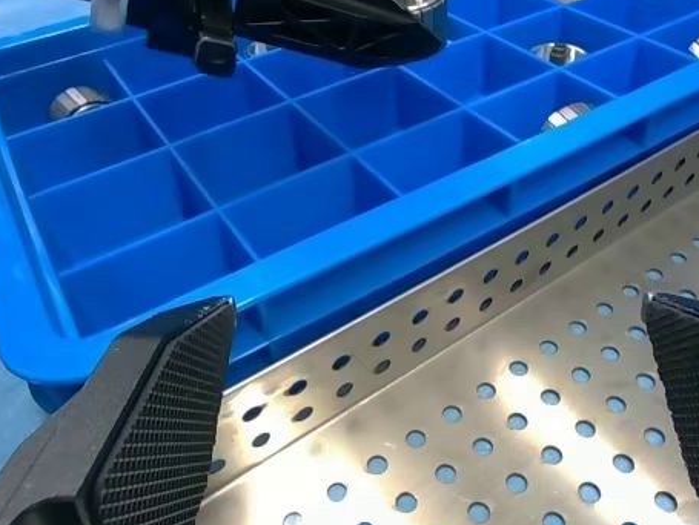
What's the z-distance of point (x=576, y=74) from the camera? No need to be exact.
About 290 mm.
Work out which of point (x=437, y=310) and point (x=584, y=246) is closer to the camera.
Point (x=437, y=310).
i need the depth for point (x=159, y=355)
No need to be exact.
About 79 mm.
